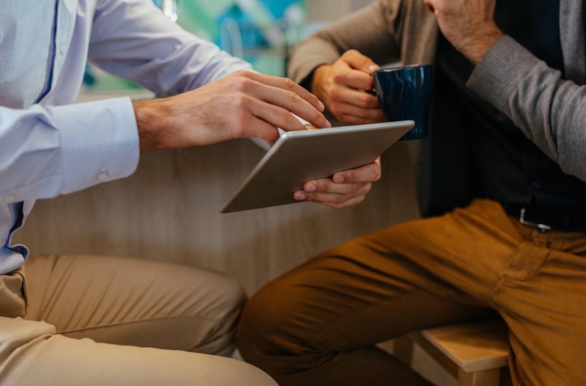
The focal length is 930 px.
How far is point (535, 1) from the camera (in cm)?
123.6
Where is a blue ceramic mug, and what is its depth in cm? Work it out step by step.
Location: (407, 96)
Opposite edges: (396, 68), (421, 138)
Apparent size = √((421 - 396)² + (138 - 68)²) = 74 px
Actual size ≈ 8.6 cm
Distance = focal length × actual size / apparent size = 930 × 8.6 / 74 = 108.1 cm
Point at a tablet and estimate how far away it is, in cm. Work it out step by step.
Location: (311, 161)
Opposite edges: (221, 209), (411, 120)
Apparent size = √((411 - 221)² + (209 - 120)²) = 210 px
Actual size ≈ 22.0 cm
Distance = focal length × actual size / apparent size = 930 × 22.0 / 210 = 97.4 cm
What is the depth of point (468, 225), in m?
1.28
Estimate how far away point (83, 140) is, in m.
0.97
